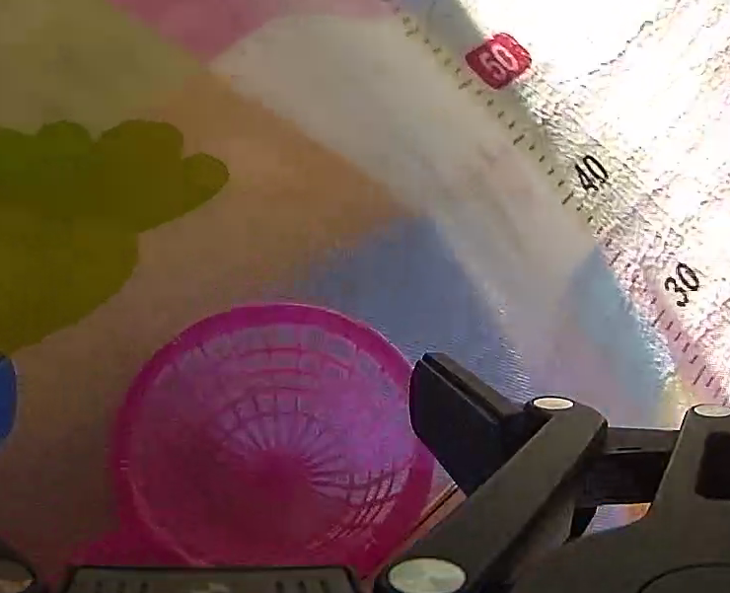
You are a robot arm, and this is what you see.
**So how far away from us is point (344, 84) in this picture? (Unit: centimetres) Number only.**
33.9

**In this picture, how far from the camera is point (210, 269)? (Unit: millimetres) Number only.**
235

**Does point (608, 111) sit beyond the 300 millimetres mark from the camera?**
Yes

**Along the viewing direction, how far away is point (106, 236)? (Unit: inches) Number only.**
9.2

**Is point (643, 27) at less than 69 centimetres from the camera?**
Yes

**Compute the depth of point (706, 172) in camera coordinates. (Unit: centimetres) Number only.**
49.2

